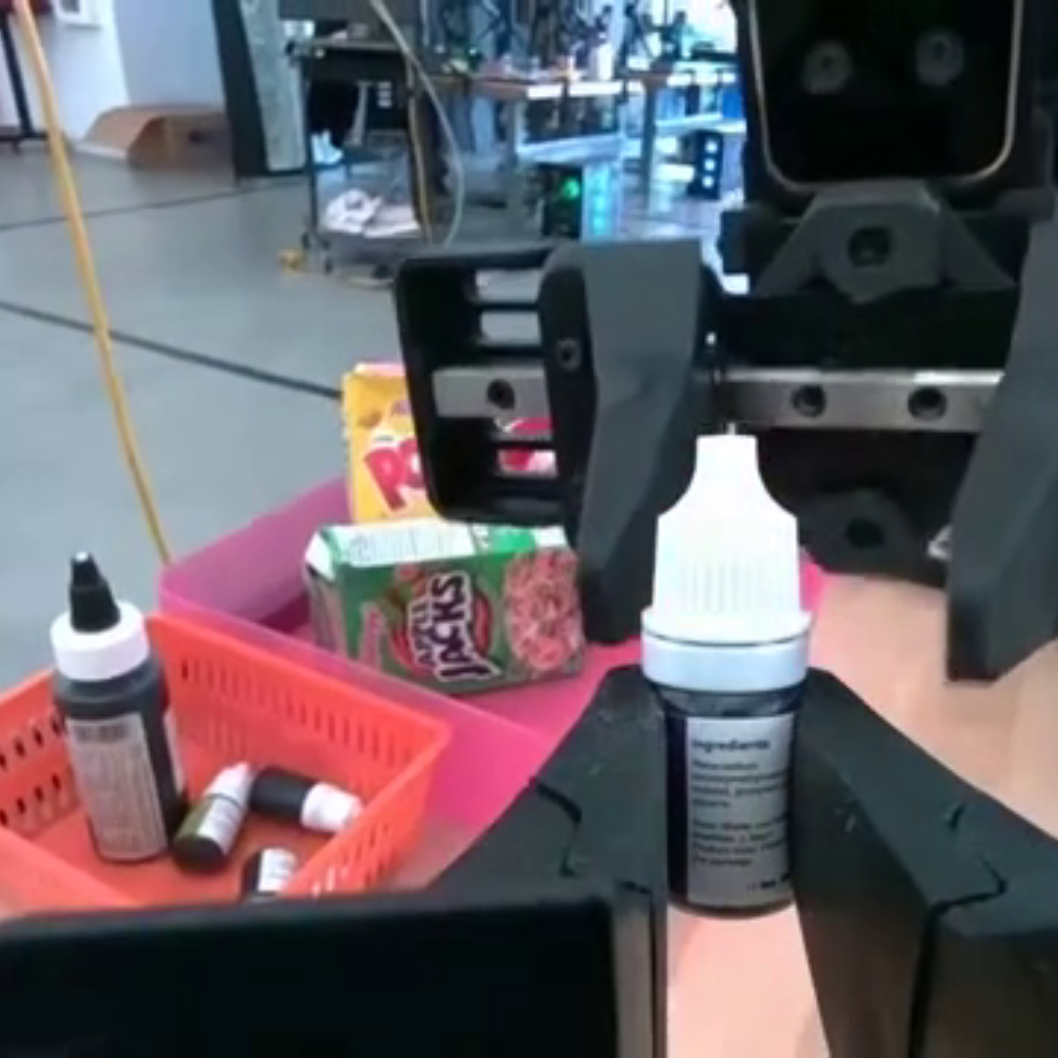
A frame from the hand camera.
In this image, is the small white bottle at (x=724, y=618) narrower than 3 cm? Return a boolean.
true
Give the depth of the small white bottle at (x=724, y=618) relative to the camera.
94 mm, roughly.
